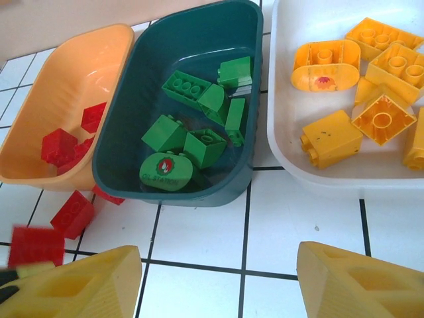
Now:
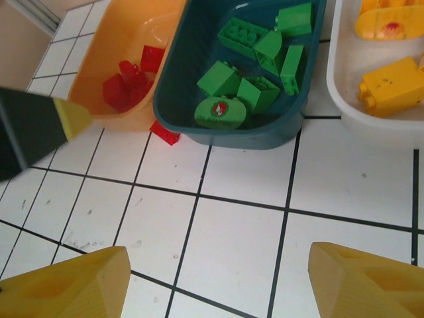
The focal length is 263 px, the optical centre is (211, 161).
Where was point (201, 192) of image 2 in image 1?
[152, 257]
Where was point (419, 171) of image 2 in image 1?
[366, 220]
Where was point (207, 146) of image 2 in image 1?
[155, 204]
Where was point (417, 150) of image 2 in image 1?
[362, 200]
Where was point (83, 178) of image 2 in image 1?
hidden
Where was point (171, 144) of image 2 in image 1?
[117, 204]
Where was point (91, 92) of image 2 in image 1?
[26, 150]
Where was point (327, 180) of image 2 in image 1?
[281, 236]
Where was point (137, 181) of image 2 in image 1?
[80, 249]
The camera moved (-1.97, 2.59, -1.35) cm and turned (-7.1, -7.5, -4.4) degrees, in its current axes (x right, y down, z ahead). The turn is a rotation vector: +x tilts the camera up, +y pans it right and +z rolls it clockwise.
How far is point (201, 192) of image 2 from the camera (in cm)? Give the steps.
In image 1: (152, 257)
Lens distortion: small
Corrected for the turn = (152, 257) rotated by (7.1, 7.5, 4.4) degrees = (183, 217)
Shift in y = 217 - 192 = 25 px
Pixels from centre = 217 - 161 = 56 px
Depth = (focal length * move down - pixels from centre * move ahead) / shift = (263 * 2.59 - 56 * (-1.35)) / 25 = (681.17 - (-75.6)) / 25 = 756.77 / 25 = 30.3 cm
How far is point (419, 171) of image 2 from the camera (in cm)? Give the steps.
In image 1: (366, 220)
Lens distortion: small
Corrected for the turn = (366, 220) rotated by (7.1, 7.5, 4.4) degrees = (408, 204)
Shift in y = 204 - 171 = 33 px
Pixels from centre = 204 - 161 = 43 px
Depth = (focal length * move down - pixels from centre * move ahead) / shift = (263 * 2.59 - 43 * (-1.35)) / 33 = (681.17 - (-58.05)) / 33 = 739.22 / 33 = 22.4 cm
